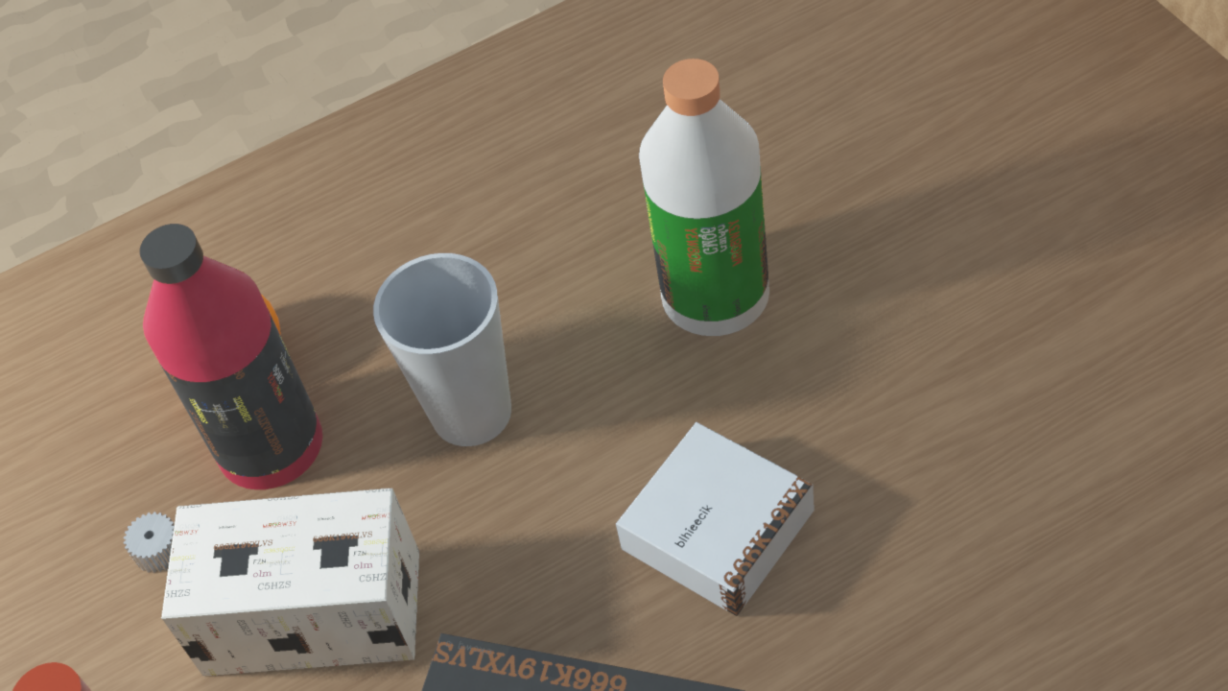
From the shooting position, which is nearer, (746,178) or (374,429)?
(746,178)

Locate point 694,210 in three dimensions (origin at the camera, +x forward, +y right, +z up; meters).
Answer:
(0.966, 0.045, 0.075)

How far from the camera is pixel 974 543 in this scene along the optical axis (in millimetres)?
958

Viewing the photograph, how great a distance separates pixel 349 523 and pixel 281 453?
4.10 inches

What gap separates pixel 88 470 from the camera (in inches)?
41.62

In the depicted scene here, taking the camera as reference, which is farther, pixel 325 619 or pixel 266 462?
pixel 266 462

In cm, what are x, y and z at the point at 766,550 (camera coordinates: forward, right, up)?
(94.0, 8.3, -11.1)

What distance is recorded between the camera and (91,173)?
6.788 ft

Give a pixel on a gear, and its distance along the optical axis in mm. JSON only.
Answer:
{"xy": [151, 541], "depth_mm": 1000}

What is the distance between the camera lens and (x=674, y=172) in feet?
3.127

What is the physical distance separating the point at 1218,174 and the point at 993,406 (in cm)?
22.9

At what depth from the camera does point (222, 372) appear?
93.9 cm

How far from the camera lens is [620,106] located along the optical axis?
1.184m

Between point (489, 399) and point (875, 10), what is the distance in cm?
42.2

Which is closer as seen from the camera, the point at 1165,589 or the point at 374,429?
the point at 1165,589

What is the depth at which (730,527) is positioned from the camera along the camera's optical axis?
37.29 inches

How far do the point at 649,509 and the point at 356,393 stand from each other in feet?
0.713

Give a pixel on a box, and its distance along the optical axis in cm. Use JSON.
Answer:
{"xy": [293, 583], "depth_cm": 91.1}

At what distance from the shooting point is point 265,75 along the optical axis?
2132 millimetres
